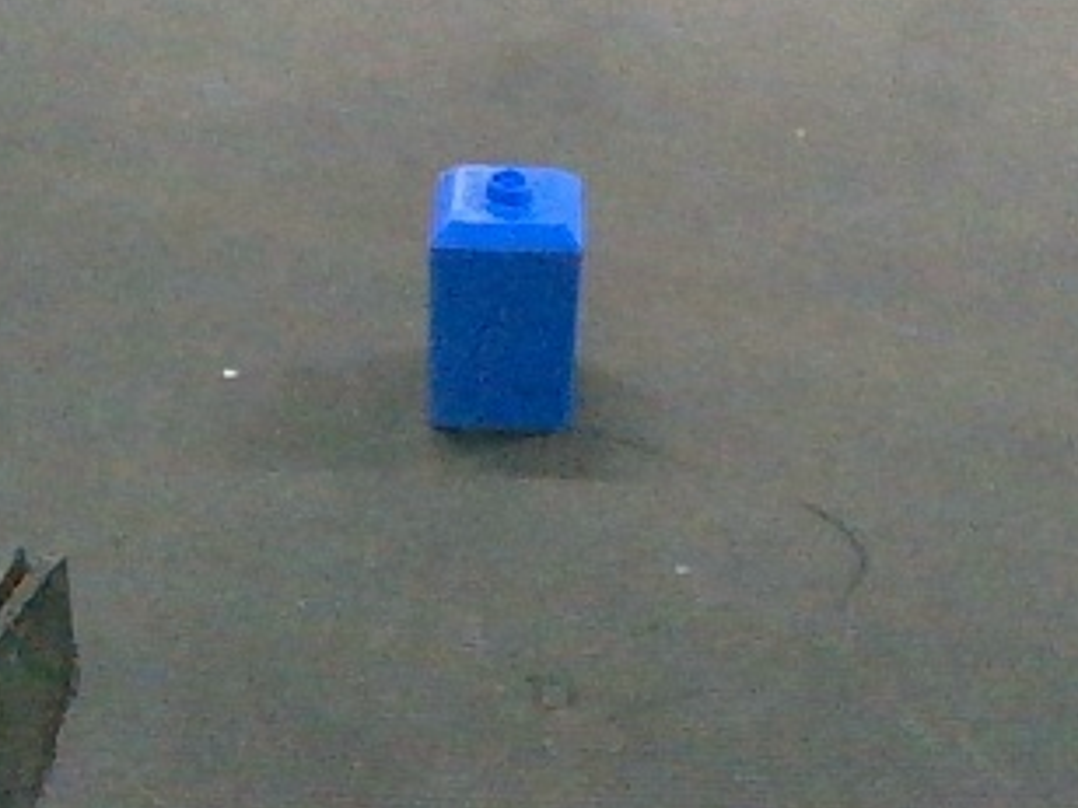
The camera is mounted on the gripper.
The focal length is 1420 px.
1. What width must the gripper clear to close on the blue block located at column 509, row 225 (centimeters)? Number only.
4.4
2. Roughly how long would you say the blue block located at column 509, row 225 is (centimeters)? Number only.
8.3
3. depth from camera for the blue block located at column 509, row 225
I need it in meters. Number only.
0.421
